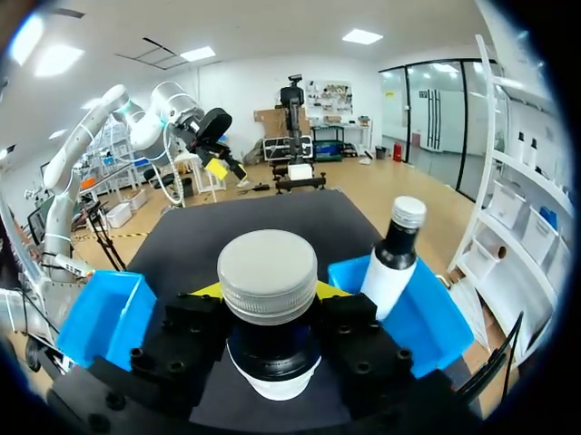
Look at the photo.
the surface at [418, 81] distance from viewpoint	2.361m
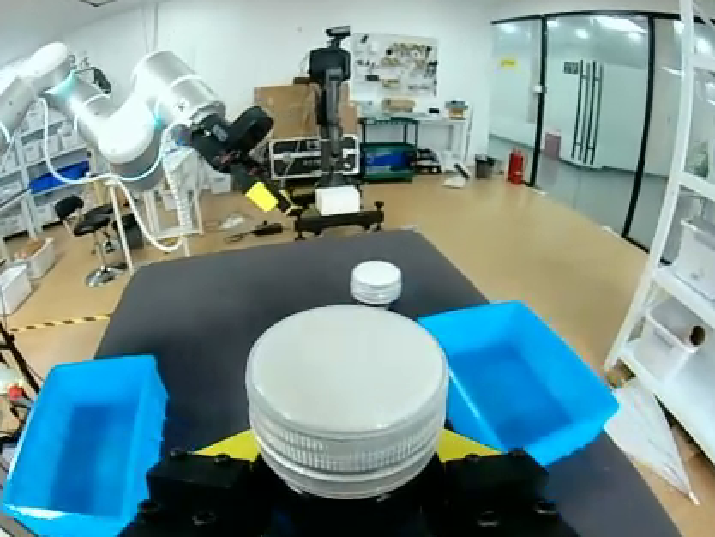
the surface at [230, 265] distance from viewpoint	0.738m
